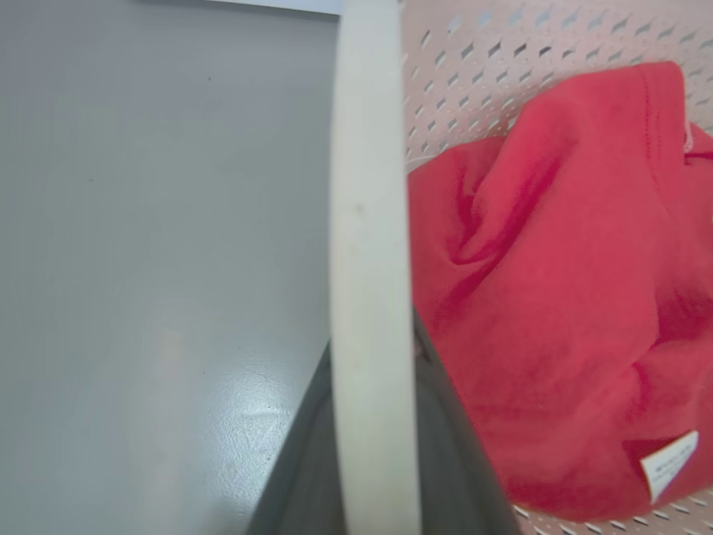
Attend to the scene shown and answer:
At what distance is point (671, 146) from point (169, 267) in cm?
25.7

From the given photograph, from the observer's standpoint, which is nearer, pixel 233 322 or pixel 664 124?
pixel 664 124

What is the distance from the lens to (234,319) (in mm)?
213

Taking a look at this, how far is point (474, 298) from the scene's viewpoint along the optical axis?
0.143 meters

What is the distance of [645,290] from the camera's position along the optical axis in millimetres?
126

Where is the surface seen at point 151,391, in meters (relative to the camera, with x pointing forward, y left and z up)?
(0.204, 0.111, -0.067)

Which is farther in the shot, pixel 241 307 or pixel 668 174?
pixel 241 307

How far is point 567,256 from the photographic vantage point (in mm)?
131

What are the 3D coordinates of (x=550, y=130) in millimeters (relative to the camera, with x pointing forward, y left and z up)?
(136, -77, 55)

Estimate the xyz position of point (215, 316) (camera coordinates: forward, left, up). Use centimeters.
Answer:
(21.2, 8.0, -2.8)

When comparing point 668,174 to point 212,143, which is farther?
point 212,143

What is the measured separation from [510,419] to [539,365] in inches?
0.96

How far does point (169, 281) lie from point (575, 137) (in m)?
0.213

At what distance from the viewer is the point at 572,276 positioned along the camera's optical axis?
130 millimetres

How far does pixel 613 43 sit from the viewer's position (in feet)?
0.442

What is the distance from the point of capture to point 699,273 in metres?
0.139

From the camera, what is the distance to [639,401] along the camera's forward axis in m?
0.133

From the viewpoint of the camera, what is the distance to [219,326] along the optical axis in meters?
0.212

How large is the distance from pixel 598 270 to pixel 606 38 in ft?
0.313

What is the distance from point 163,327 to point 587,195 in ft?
0.715

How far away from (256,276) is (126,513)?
0.139m
